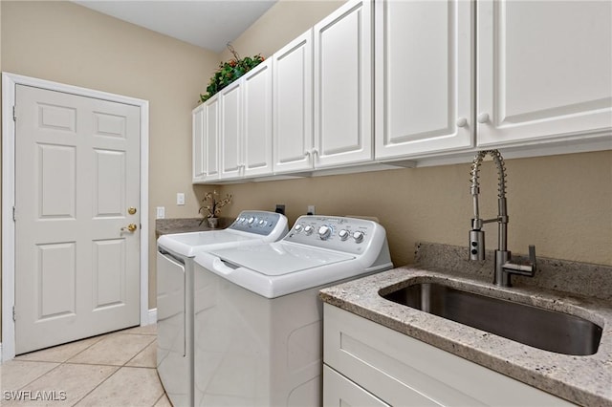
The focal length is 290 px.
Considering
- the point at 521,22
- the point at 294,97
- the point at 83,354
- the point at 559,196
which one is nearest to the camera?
the point at 521,22

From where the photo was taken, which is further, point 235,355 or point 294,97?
point 294,97

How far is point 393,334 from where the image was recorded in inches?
31.2

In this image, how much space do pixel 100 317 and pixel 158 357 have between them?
3.20ft

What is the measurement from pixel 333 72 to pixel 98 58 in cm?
224

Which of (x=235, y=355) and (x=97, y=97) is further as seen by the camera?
(x=97, y=97)

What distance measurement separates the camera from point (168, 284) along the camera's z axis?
63.7 inches

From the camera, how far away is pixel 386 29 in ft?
3.84

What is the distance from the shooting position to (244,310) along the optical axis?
40.6 inches

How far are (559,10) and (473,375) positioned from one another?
37.2 inches

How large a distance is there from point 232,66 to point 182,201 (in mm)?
1394

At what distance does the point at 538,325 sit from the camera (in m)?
0.92

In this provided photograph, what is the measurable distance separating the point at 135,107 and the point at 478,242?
2.87m

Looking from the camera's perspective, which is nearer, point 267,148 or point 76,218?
point 267,148

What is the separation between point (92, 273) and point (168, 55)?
2.10 m

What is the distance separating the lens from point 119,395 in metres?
1.75

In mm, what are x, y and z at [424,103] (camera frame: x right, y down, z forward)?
(426, -361, 1056)

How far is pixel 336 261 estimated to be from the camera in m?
1.18

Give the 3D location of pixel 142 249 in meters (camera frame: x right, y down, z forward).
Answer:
(-1.51, 0.43, 2.69)

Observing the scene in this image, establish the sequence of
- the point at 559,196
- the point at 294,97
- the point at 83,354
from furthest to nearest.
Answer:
the point at 83,354, the point at 294,97, the point at 559,196

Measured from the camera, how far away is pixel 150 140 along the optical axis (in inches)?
108

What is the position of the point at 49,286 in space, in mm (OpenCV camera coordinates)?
(-1993, 642, 2271)

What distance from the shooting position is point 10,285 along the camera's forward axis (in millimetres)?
2123
